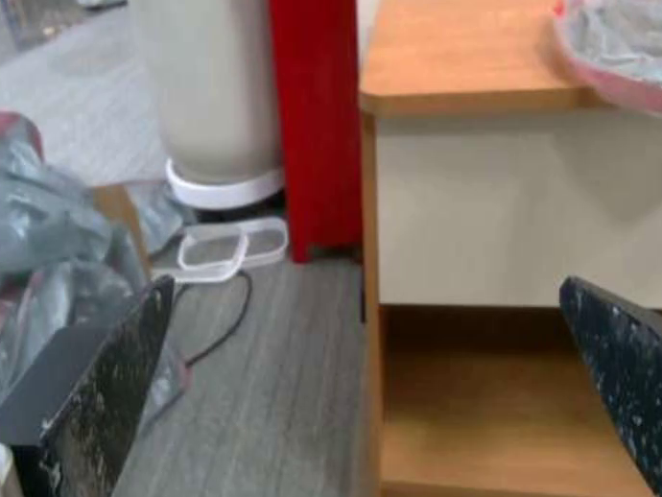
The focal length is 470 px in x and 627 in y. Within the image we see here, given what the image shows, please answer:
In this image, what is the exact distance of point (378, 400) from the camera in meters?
0.53

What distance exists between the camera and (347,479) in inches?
25.93

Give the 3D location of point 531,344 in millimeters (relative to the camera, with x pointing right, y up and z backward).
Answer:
(307, -111, -716)

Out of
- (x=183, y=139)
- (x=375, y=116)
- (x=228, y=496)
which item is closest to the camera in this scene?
(x=375, y=116)

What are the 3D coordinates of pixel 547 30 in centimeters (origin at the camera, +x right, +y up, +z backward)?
(21.1, 16.0, -46.8)

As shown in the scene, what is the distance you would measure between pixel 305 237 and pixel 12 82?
2.08 meters

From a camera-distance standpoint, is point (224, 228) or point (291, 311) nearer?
point (291, 311)

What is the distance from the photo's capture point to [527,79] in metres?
0.37

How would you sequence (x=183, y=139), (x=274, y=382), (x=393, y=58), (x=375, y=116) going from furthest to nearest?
(x=183, y=139) → (x=274, y=382) → (x=393, y=58) → (x=375, y=116)

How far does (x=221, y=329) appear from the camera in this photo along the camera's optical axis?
0.90 m

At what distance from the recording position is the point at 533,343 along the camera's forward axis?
2.357ft

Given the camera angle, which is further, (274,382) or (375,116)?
(274,382)

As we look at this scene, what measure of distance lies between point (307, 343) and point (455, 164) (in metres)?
0.51

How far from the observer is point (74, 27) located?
3087mm

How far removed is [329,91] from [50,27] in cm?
307.6

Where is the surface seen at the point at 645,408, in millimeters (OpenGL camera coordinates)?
(64, -24, -95)

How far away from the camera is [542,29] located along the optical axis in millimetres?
475

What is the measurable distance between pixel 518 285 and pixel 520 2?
0.914ft

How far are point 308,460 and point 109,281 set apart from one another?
0.36 m

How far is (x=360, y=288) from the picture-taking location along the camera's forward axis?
954mm

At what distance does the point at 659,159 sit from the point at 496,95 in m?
0.14

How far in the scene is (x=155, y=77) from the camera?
3.359 feet

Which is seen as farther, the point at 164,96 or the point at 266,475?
the point at 164,96
